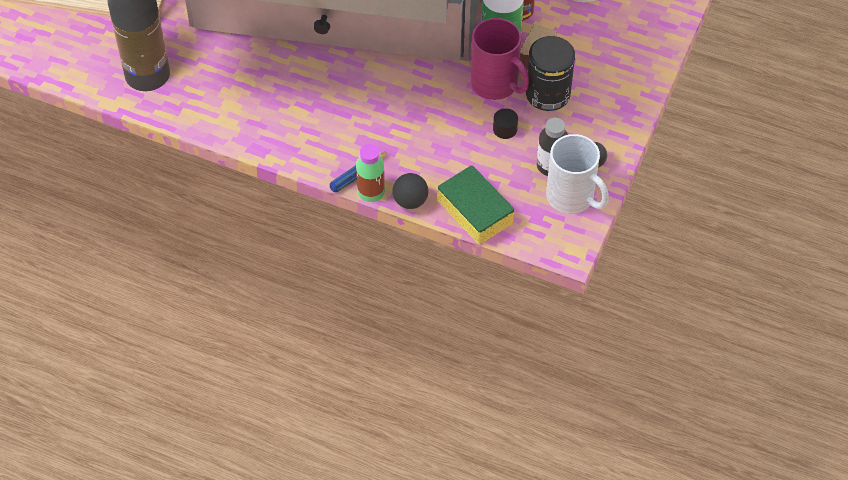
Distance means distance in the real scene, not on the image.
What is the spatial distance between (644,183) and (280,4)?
1084 mm

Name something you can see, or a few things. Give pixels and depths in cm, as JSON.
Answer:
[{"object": "can", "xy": [550, 73], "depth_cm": 268.2}, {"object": "mug", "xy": [497, 59], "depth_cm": 269.4}]

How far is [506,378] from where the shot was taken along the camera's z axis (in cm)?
328.6

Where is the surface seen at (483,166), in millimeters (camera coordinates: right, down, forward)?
(96, -118, 2705)

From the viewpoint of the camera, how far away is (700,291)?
3.40 m

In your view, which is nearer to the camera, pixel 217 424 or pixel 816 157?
pixel 217 424

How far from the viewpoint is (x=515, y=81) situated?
2.77 metres

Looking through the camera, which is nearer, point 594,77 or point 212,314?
point 594,77

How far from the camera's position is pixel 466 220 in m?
2.61

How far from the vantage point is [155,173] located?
355.9 centimetres

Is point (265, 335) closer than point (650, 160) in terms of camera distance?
Yes

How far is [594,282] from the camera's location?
3.41m

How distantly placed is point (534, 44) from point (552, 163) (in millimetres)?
233

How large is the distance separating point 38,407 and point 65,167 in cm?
57.4

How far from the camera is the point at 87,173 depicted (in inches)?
140.10

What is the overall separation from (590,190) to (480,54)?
0.29m

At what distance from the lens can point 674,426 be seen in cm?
322.8

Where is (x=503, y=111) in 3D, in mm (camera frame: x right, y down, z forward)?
(129, -209, 2729)
